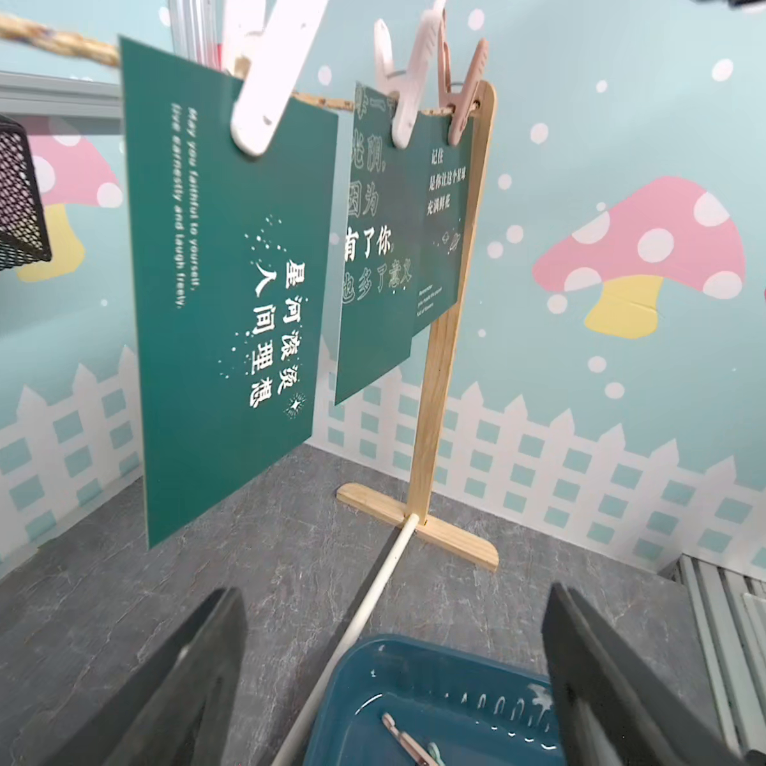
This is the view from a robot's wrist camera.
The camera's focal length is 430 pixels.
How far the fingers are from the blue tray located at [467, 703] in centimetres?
36.8 centimeters.

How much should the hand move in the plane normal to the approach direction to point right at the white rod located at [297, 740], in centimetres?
7.6 centimeters left / 31.8 centimeters down.

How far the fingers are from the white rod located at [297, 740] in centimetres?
34.8 centimeters.

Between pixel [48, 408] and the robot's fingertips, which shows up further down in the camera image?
The robot's fingertips.

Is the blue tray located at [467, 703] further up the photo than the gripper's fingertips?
No.

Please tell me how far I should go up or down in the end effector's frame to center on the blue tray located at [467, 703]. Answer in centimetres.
32.8 centimeters down.

